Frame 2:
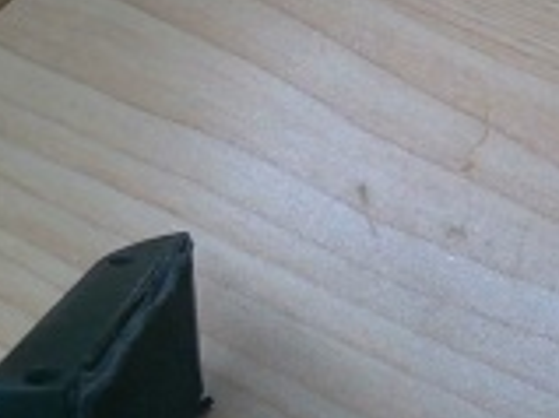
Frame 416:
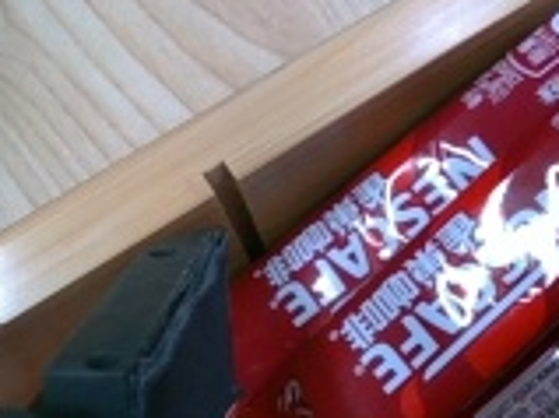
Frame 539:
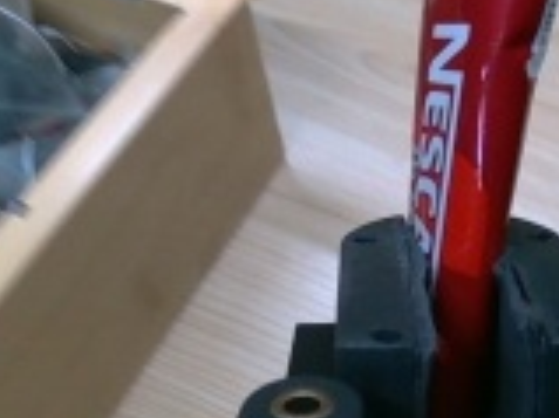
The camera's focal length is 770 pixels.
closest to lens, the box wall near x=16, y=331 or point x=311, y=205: The box wall near x=16, y=331.
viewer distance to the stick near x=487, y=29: 8.0 centimetres.
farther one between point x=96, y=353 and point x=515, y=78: Point x=96, y=353.
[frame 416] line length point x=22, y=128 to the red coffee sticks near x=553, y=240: 14.3 centimetres.
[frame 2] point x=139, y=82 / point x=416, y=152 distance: 5.0 centimetres.
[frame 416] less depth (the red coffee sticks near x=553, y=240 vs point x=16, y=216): The red coffee sticks near x=553, y=240.
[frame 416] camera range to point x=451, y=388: 9.6 centimetres.
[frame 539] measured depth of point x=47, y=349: 19.0 centimetres.
